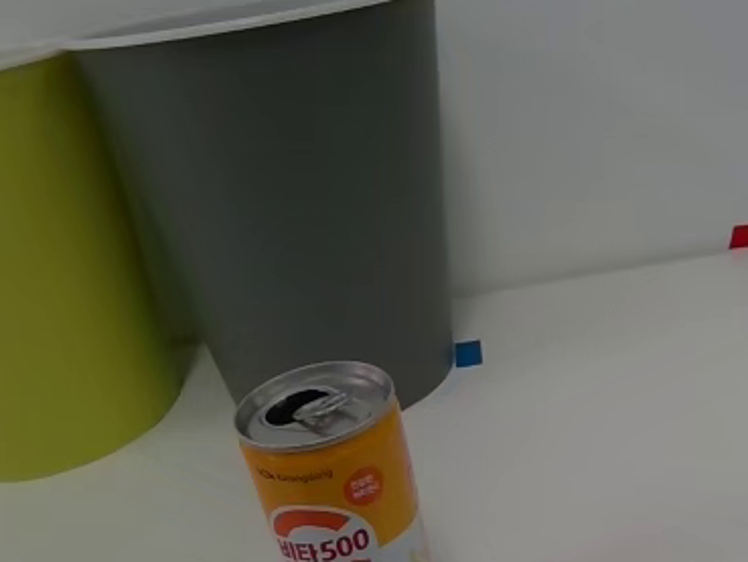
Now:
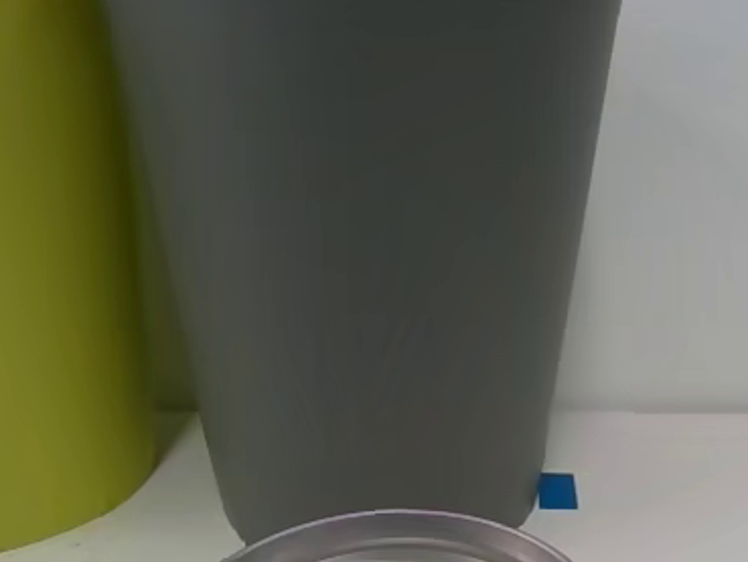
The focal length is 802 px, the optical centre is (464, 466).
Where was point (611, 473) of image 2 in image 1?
[507, 334]
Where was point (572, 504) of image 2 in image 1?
[478, 360]
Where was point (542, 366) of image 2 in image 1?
[432, 268]
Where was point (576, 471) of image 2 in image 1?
[482, 337]
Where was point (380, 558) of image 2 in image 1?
[310, 383]
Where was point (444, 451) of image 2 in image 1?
[374, 338]
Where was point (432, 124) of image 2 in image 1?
[318, 133]
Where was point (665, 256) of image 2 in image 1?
[527, 161]
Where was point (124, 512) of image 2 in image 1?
[169, 421]
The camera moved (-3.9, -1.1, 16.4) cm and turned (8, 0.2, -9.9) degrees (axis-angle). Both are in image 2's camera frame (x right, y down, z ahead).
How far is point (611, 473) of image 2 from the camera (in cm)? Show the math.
Match in image 1: (507, 334)
Lens distortion: small
Corrected for the turn = (507, 334) rotated by (-8, -0.2, 9.9) degrees = (516, 456)
Shift in x = 516 − 611 = -95 px
Pixels from centre = 516 − 464 = 52 px
Depth = (focal length × move right − pixels from centre × move ahead) / shift = (802 × (-3.9) − 52 × 16.4) / (-95) = (-3127.8 − 852.8) / (-95) = -3980.6 / (-95) = 41.9 cm
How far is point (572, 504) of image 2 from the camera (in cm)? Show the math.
Match in image 1: (478, 360)
Lens distortion: small
Corrected for the turn = (478, 360) rotated by (-8, -0.2, 9.9) degrees = (483, 476)
Shift in x = 483 − 572 = -89 px
Pixels from centre = 483 − 464 = 19 px
Depth = (focal length × move right − pixels from centre × move ahead) / shift = (802 × (-3.9) − 19 × 16.4) / (-89) = (-3127.8 − 311.6) / (-89) = -3439.4 / (-89) = 38.6 cm
